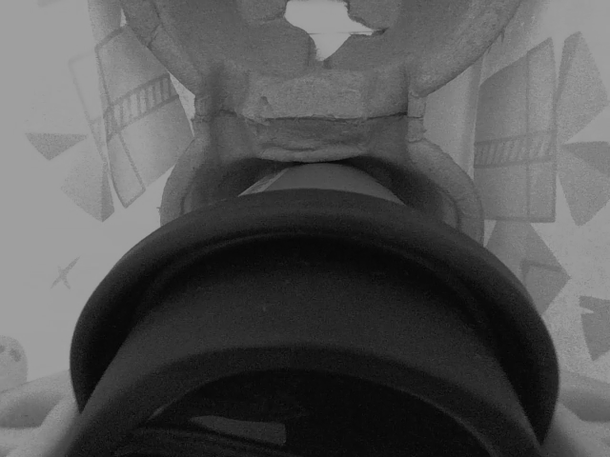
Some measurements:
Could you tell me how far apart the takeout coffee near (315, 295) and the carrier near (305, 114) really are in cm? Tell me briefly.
About 7.1 cm.
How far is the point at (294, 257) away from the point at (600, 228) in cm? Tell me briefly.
About 15.6 cm, straight-line.
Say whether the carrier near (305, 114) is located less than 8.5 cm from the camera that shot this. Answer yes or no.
no
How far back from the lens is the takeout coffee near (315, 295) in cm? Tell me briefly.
5.4 cm, roughly.
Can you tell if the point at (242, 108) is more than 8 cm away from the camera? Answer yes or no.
yes
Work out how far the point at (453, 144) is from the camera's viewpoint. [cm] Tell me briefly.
The depth is 14.6 cm.
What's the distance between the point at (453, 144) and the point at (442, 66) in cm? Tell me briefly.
approx 4.5 cm
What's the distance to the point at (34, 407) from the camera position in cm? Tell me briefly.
Looks like 7.4 cm.
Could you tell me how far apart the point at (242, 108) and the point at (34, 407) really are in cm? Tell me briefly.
I get 8.9 cm.
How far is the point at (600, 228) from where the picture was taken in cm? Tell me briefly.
Roughly 15.3 cm.
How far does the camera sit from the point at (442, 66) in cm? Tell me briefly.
I'd say 10.7 cm.
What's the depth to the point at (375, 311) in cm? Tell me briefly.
5.3 cm.
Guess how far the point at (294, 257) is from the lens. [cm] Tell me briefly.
Close to 6.0 cm.
